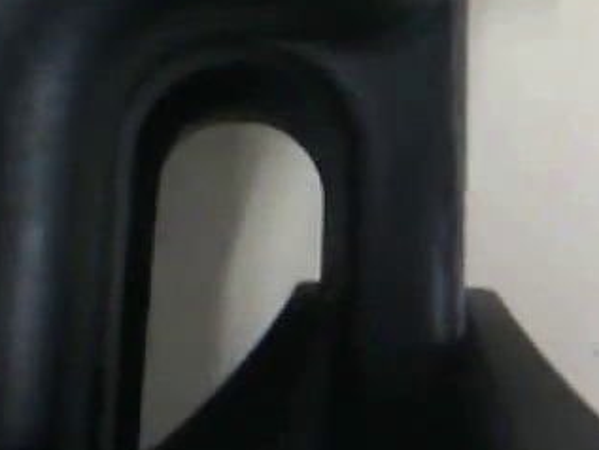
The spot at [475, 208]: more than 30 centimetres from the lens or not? No
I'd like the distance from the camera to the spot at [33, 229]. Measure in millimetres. 78 millimetres
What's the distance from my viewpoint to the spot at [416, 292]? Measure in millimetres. 101 millimetres
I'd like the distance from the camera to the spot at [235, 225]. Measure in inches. 5.8 inches
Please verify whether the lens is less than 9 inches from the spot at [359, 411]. Yes
